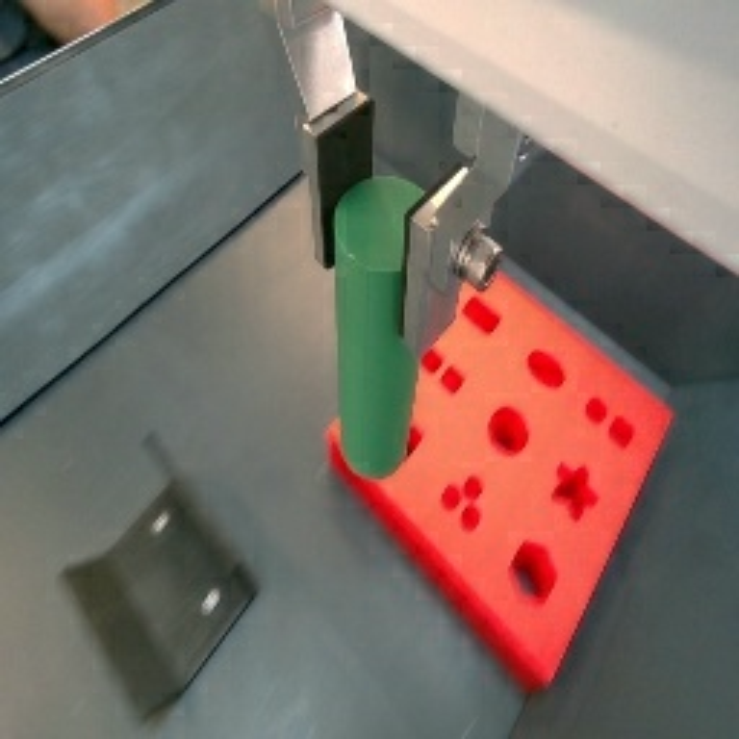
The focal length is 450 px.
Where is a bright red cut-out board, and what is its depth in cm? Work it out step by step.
Pixel: (532, 451)
Opposite edges: (425, 569), (619, 371)
Size in pixels = √((619 − 425)² + (569 − 371)²) = 277 px
Real size ≈ 23.8 cm
Depth = focal length × real size ÷ size in pixels = 450 × 23.8 ÷ 277 = 38.7 cm
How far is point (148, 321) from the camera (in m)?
0.520
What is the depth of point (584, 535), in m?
0.368
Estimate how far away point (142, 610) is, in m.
0.382
